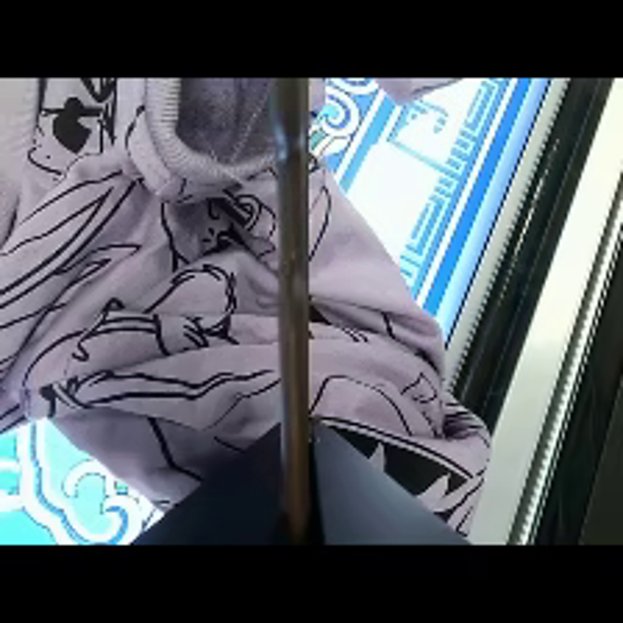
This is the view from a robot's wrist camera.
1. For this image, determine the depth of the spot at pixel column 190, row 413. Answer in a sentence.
From the lens, the spot at pixel column 190, row 413 is about 0.268 m away.
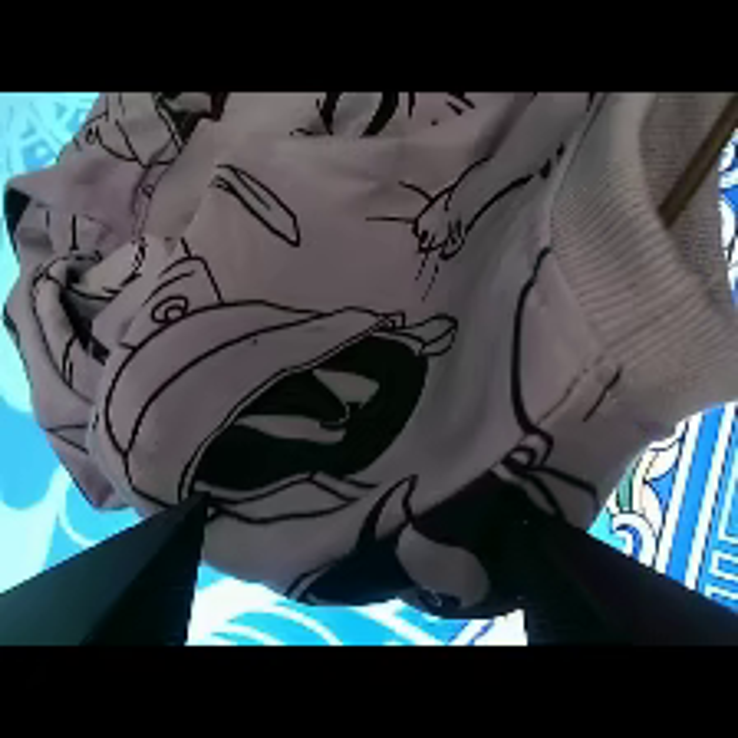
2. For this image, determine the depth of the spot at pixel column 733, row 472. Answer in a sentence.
From the lens, the spot at pixel column 733, row 472 is about 0.364 m away.
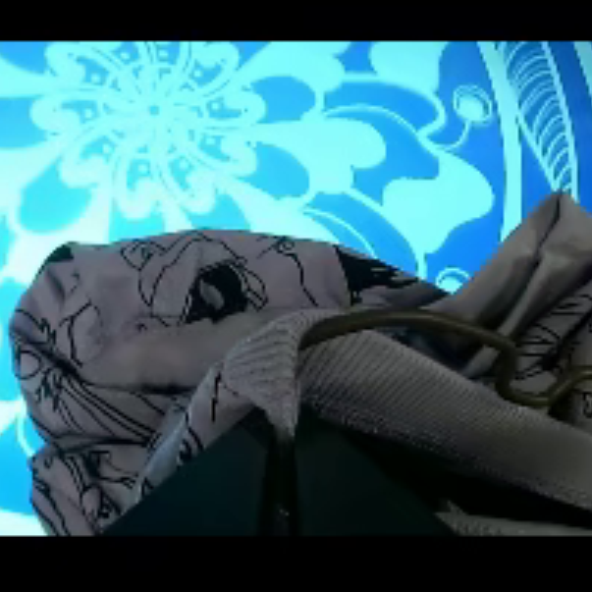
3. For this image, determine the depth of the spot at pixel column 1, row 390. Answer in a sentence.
From the lens, the spot at pixel column 1, row 390 is about 0.451 m away.
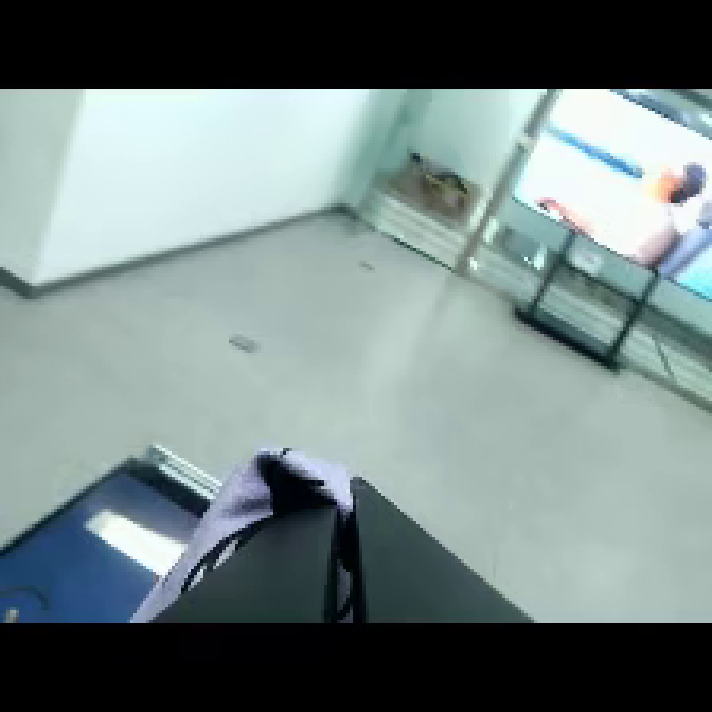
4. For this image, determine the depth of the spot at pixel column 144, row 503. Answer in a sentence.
From the lens, the spot at pixel column 144, row 503 is about 1.167 m away.
